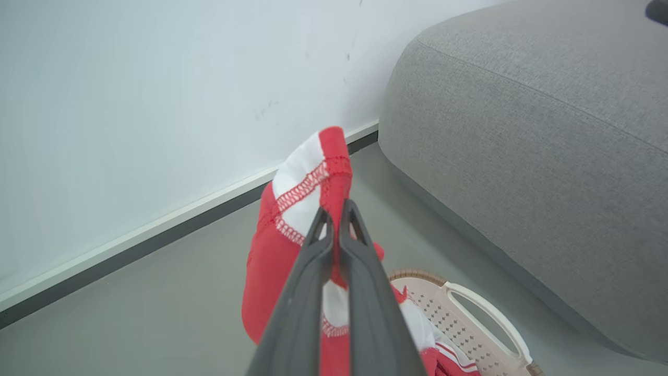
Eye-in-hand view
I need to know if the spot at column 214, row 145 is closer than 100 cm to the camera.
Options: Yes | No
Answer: Yes
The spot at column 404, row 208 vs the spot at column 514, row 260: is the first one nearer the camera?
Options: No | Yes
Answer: No
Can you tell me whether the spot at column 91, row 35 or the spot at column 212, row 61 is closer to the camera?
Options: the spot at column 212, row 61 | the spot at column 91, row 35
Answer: the spot at column 91, row 35
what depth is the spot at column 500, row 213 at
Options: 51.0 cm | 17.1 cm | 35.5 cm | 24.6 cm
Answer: 35.5 cm
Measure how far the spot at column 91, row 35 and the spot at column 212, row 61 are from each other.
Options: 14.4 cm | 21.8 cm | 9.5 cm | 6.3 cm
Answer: 14.4 cm
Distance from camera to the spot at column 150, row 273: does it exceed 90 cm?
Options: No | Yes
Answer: No
